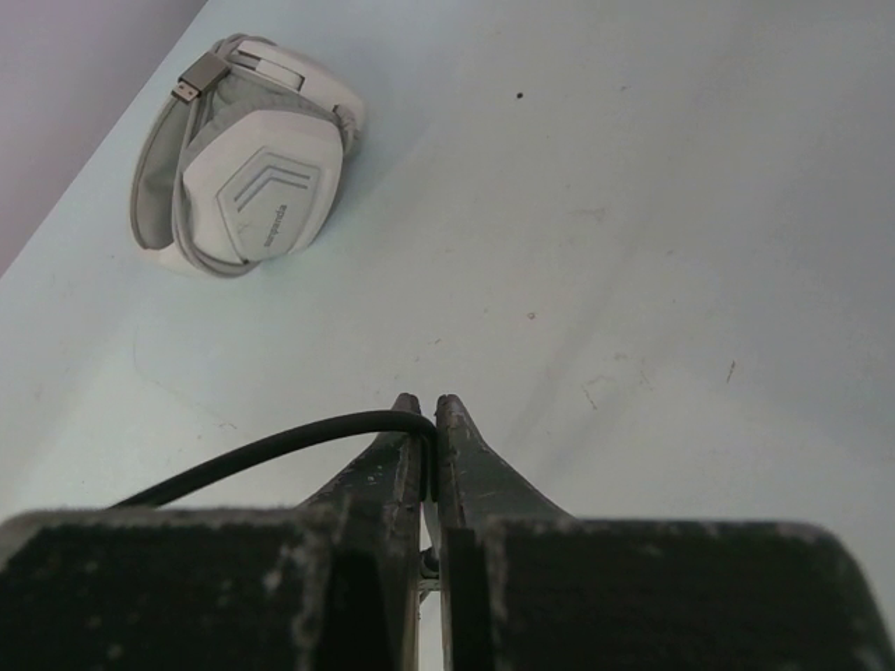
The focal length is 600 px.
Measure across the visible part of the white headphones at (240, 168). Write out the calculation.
Actual size ≈ 15.1 cm
Edges: (197, 269), (290, 52)
Size in pixels = √((290 - 197)² + (269 - 52)²) = 236 px
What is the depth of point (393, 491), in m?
0.088
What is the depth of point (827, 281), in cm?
28.1
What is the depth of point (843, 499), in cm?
24.5
